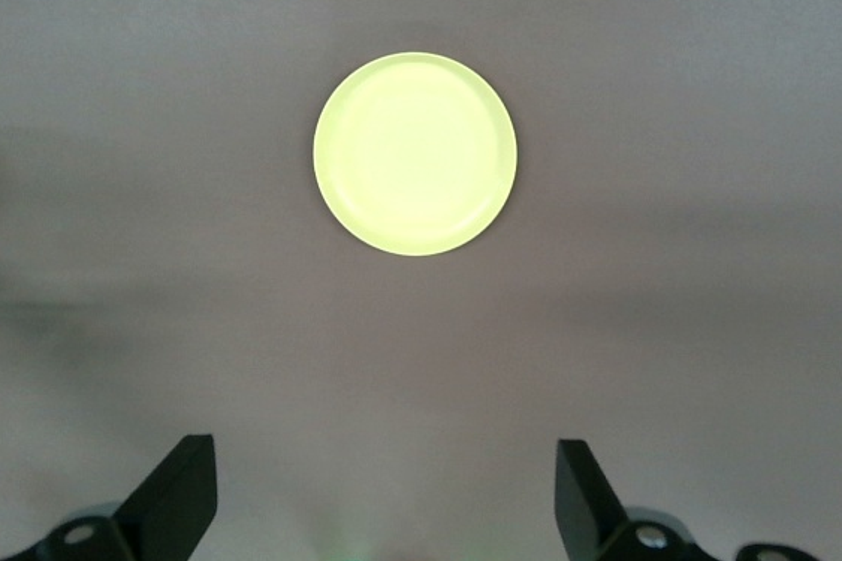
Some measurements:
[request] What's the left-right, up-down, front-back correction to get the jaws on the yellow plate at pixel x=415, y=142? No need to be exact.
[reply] 0.00m to the right, 0.11m up, 0.38m forward
